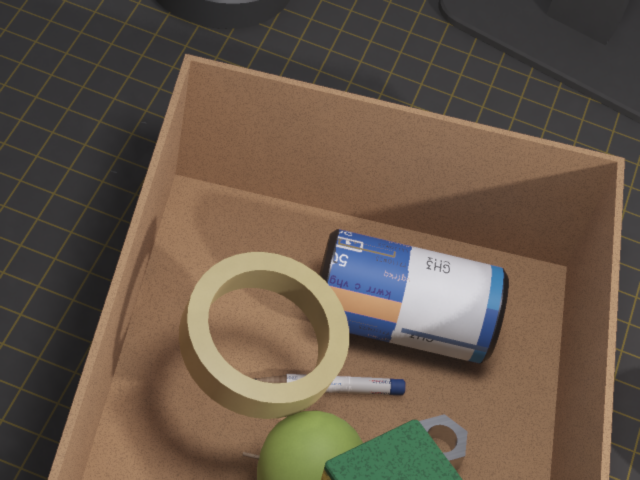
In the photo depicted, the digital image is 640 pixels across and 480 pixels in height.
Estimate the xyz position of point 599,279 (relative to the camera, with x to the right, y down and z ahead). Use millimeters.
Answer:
(180, 25, 968)

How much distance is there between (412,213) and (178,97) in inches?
7.94

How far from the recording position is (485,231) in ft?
3.520

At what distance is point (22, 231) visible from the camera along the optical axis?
3.384 ft

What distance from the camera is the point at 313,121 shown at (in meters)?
1.015

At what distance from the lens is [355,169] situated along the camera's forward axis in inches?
41.15

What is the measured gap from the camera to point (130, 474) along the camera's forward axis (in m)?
0.928

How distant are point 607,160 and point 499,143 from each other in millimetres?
72

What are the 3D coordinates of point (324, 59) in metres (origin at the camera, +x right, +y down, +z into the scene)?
(0.004, -0.142, 1.182)

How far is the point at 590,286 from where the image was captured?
99.0cm

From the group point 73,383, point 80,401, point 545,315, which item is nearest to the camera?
point 80,401

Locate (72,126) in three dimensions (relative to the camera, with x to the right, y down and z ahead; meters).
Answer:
(-0.181, -0.083, 1.097)

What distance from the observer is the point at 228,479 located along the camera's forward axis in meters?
0.936

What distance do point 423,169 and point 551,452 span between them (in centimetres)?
21.0

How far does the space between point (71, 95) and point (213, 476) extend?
0.333 metres

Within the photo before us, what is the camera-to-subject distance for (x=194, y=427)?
3.134ft

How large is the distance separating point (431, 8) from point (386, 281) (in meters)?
0.347

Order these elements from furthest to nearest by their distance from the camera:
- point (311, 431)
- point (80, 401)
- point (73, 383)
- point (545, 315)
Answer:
point (545, 315) > point (73, 383) > point (311, 431) > point (80, 401)

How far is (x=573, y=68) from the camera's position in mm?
1208

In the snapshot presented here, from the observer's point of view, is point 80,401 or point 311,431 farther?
point 311,431

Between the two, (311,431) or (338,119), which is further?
(338,119)

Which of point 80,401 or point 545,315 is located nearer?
point 80,401

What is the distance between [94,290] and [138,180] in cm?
10.3
